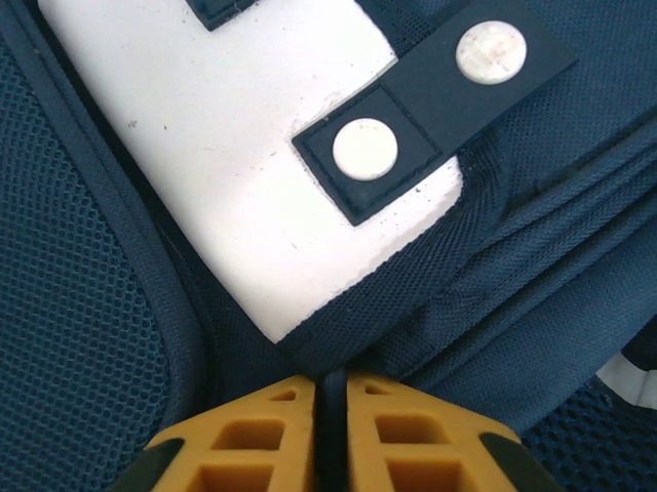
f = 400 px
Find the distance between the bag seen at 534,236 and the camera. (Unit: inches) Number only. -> 3
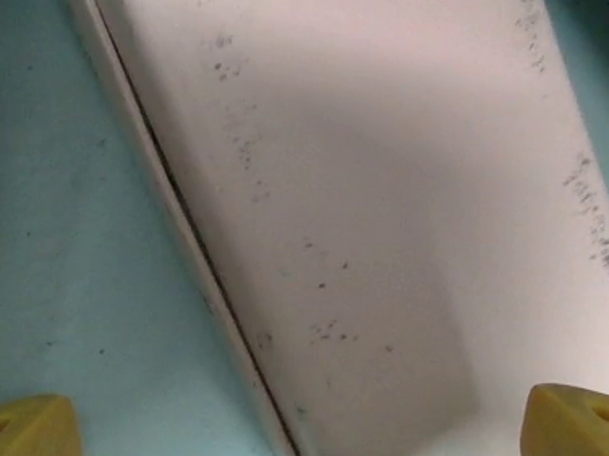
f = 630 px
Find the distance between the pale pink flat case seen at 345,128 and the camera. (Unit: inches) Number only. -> 3
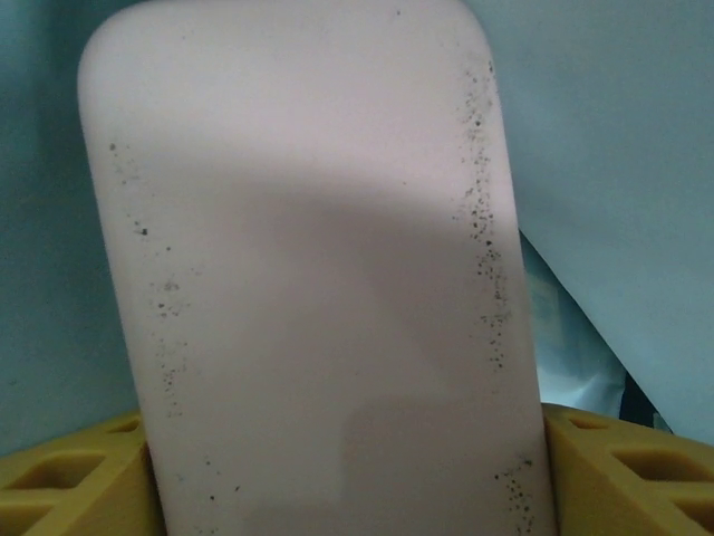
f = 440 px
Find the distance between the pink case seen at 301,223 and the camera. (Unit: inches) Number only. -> 3
